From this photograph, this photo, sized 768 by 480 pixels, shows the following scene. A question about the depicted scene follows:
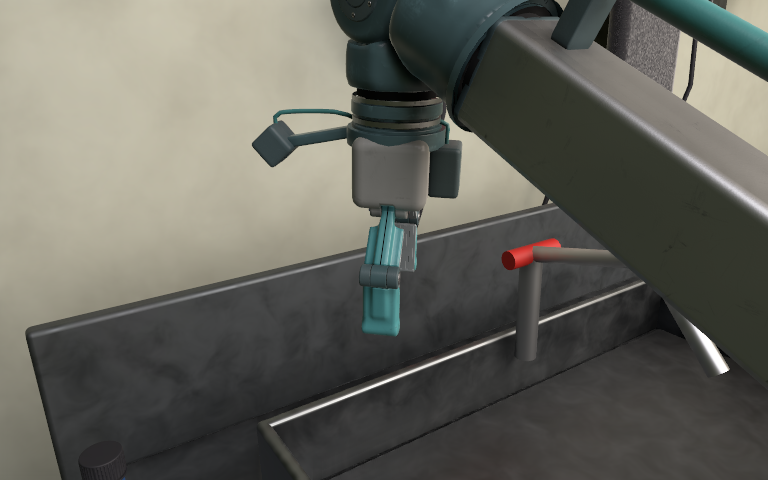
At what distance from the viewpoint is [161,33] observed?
4.449 ft

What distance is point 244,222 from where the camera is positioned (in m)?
1.59

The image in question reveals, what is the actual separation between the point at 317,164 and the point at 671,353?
3.353ft

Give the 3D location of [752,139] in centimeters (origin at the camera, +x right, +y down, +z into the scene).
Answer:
(190.2, -51.9, 299.9)

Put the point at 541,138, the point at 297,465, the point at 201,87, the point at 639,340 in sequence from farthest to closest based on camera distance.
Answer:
the point at 201,87
the point at 639,340
the point at 297,465
the point at 541,138

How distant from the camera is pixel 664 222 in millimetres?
249

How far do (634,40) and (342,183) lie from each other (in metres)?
1.13

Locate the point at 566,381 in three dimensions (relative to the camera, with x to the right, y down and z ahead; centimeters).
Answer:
(32.6, 25.3, 103.9)

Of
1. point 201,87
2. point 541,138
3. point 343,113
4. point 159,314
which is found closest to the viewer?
point 541,138

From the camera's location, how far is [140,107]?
54.06 inches

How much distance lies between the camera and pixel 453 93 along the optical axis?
0.32 m

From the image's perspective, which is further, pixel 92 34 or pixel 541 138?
pixel 92 34

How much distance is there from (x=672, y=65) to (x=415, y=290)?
161.2 centimetres

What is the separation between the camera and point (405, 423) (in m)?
0.90

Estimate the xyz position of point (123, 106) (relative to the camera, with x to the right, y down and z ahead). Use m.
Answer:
(-0.606, -0.311, 1.353)

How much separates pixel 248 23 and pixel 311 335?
871mm

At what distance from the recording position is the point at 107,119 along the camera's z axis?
1.34 meters

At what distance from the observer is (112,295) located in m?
1.45

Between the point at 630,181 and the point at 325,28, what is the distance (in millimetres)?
1450

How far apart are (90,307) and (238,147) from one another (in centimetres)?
54.1

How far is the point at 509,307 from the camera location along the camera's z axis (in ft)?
4.15

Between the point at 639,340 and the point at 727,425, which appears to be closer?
the point at 727,425

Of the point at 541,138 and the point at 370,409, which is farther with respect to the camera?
the point at 370,409
